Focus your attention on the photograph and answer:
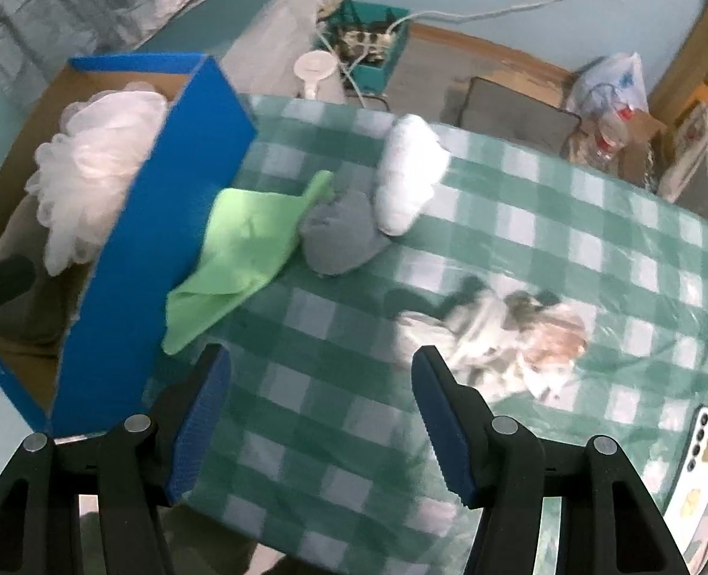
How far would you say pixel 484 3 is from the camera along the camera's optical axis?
87.2cm

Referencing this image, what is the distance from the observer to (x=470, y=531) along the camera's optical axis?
0.230m

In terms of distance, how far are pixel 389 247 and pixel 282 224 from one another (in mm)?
89

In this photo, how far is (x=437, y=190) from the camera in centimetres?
28.7

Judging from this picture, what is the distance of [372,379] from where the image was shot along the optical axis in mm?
265

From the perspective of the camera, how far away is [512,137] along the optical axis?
0.760 meters

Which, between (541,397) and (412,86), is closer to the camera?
(541,397)

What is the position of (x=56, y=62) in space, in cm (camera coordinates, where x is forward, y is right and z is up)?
(31.0, -40.7, 30.6)

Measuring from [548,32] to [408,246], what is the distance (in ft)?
3.797

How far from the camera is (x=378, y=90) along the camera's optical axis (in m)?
1.072

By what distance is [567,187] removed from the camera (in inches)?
10.79

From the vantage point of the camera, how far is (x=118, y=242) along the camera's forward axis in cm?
19.6

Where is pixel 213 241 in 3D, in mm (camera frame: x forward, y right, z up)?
(296, -119, 38)

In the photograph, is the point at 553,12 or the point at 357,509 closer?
the point at 357,509

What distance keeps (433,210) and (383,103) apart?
962mm

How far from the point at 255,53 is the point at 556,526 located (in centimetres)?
107.0

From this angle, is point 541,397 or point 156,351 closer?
point 541,397

